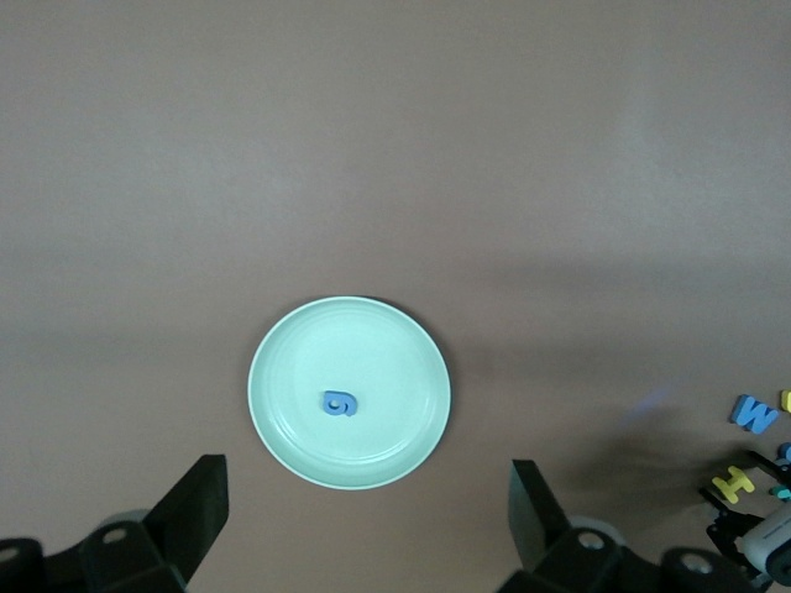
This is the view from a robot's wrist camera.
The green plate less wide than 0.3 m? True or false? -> true
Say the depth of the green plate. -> 0.483 m
